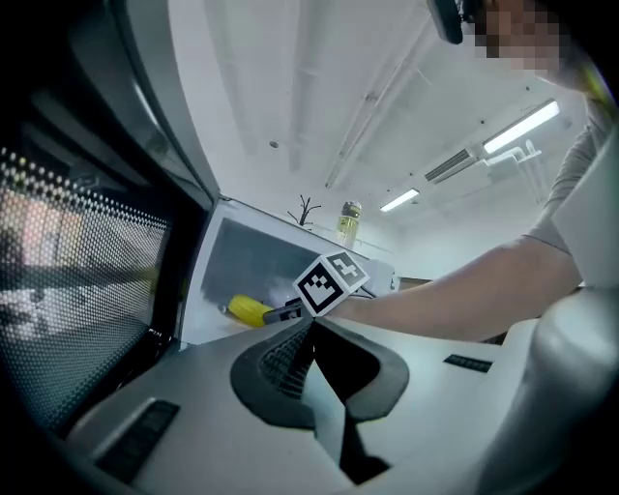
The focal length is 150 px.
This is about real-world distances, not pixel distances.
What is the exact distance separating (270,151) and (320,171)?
59.98 inches

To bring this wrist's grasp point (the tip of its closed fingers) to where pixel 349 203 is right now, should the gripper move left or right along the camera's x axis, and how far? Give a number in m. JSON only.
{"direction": "right", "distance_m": 0.113}

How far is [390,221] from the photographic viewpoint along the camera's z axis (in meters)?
4.438

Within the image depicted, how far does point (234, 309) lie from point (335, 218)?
4.201m

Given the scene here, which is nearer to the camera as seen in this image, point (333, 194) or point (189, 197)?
point (189, 197)

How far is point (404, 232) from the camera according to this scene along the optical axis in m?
4.347

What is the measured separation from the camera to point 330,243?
0.280m

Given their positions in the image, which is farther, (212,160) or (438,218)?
(212,160)

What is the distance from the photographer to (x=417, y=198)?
3.046 metres

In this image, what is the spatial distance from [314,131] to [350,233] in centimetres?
323.1

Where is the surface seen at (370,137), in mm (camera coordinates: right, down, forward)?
(1127, -2048, 2254)

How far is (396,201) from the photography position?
2865 mm

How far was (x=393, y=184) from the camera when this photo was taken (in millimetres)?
3144

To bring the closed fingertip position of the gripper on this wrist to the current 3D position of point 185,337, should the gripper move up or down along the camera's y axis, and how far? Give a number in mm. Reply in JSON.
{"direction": "down", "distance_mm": 90}

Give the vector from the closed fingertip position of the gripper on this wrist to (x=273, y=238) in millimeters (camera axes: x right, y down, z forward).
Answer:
(-69, -68, 126)

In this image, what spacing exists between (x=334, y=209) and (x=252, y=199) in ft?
7.985

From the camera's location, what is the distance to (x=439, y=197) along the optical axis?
2.581 meters

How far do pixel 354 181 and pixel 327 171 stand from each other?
0.779m

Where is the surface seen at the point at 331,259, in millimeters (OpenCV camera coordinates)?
(28, 17, 199)

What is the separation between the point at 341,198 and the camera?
4307 mm

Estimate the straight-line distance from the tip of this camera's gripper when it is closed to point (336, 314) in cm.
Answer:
10.1

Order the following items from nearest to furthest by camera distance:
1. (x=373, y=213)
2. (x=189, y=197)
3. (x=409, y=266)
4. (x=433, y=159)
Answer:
(x=189, y=197) → (x=433, y=159) → (x=409, y=266) → (x=373, y=213)

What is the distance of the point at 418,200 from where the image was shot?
3.075 metres

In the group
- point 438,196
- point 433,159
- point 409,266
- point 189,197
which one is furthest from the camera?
point 409,266

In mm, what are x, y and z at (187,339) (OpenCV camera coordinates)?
(-197, 148, 169)

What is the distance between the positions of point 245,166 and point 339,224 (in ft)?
15.777

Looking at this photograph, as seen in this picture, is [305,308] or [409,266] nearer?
[305,308]
